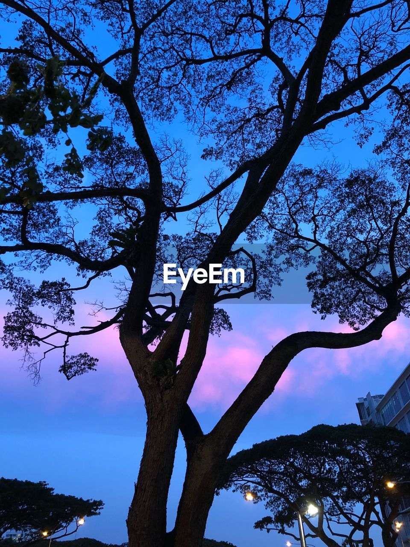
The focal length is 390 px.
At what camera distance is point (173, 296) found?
788cm

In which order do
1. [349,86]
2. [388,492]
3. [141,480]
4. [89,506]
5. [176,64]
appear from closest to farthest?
[141,480] → [349,86] → [176,64] → [388,492] → [89,506]

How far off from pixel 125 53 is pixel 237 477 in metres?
15.0

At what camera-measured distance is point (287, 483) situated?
15430mm

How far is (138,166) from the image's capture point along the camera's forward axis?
28.8 feet

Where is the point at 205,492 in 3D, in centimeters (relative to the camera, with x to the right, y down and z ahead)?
(0, 220, 390)

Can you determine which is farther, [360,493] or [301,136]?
[360,493]

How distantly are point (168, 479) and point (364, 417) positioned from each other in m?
47.2

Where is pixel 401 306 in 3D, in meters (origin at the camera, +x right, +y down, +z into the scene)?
(3.83, 0.65, 7.56)

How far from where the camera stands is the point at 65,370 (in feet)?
26.3

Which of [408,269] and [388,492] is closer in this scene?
[408,269]

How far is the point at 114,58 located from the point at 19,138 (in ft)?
19.7

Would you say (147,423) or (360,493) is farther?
(360,493)

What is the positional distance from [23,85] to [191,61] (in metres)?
7.28

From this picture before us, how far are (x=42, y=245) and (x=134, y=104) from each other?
2.58m

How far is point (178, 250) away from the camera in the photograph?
9617 mm

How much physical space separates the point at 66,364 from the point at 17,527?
480 inches

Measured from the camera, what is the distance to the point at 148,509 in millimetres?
3729

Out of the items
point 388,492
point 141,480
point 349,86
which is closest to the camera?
point 141,480

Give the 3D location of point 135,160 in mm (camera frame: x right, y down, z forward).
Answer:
(-1561, -2550, 8711)

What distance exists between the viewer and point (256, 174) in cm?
604

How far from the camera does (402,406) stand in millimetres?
31578

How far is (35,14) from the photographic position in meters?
5.24
